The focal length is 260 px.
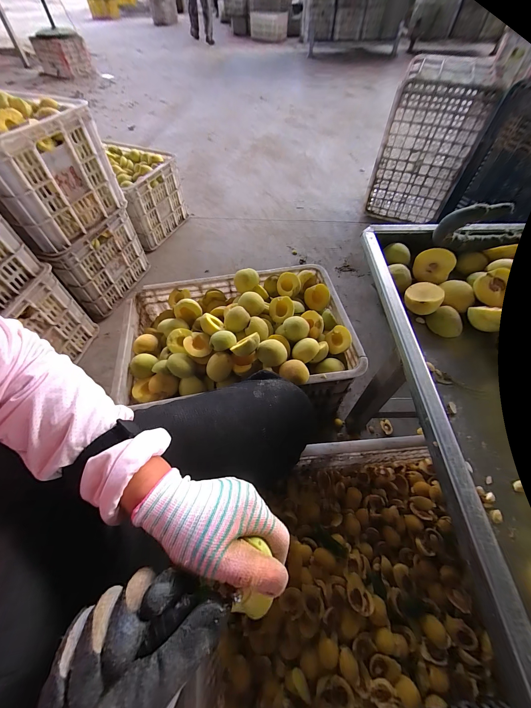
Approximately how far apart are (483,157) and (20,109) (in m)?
1.462

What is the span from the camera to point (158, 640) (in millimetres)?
183

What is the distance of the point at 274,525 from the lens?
0.232m

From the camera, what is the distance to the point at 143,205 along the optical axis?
1092 mm

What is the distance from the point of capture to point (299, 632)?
15.90 inches

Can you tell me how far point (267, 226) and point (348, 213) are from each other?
1.387ft

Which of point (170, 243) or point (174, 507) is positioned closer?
point (174, 507)

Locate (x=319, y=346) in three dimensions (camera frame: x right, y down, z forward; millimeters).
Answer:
(115, -16, 558)

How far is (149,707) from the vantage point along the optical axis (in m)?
0.157

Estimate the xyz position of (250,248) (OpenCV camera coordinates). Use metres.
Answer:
(-0.070, -0.491, 1.225)

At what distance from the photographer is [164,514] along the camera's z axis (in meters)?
0.224

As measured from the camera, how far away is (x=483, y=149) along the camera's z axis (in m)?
0.936

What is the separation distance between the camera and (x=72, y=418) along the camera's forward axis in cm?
23.7

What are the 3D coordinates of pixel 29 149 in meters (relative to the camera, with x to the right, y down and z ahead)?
(-0.560, -0.485, 0.626)

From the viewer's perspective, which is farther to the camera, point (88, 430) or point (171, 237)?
point (171, 237)

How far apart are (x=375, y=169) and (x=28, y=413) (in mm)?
1478

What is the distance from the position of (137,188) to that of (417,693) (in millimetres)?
1476

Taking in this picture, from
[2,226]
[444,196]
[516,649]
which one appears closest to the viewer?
[516,649]

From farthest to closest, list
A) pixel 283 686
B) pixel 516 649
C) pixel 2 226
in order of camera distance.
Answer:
1. pixel 2 226
2. pixel 283 686
3. pixel 516 649

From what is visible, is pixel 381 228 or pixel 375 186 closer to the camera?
pixel 381 228

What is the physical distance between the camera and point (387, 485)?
0.539 metres

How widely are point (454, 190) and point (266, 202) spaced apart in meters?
0.846

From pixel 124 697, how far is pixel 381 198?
5.205 ft
